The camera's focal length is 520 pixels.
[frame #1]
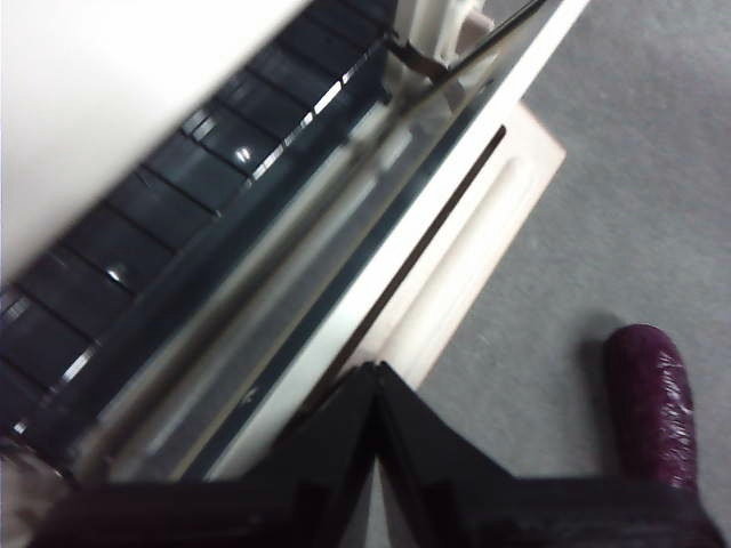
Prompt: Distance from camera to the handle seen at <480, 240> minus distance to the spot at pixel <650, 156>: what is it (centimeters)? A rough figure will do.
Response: -21 centimetres

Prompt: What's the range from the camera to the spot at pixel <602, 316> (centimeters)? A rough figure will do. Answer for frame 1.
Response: 33 centimetres

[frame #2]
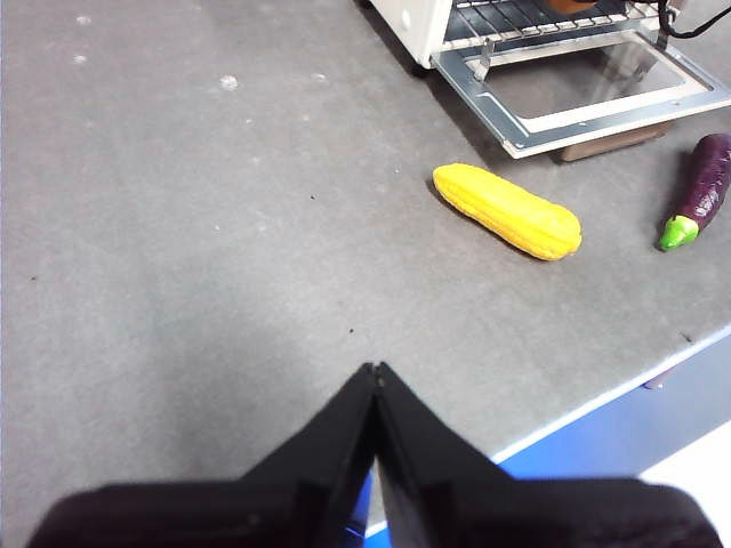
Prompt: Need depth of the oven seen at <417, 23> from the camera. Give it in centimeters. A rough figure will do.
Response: 52 centimetres

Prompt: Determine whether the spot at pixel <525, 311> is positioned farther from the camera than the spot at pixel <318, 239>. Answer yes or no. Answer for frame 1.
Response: Yes

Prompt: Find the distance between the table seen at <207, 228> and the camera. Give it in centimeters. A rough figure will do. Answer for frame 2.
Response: 42 centimetres

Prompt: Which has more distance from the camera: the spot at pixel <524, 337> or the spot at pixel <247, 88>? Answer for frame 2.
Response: The spot at pixel <247, 88>

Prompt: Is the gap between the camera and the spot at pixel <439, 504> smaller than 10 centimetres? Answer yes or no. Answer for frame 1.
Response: Yes

